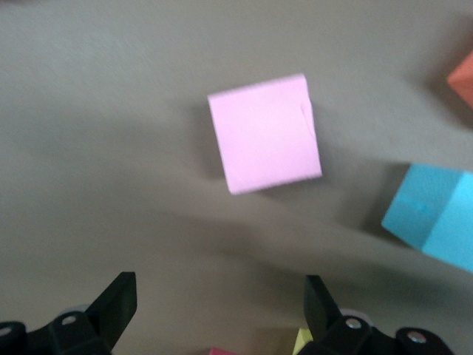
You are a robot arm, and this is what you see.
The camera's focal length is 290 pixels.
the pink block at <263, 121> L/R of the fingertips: right
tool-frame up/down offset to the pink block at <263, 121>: 10 centimeters up
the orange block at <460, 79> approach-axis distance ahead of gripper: 6 centimeters
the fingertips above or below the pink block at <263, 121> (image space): below
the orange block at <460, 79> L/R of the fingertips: right
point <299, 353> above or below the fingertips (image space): below
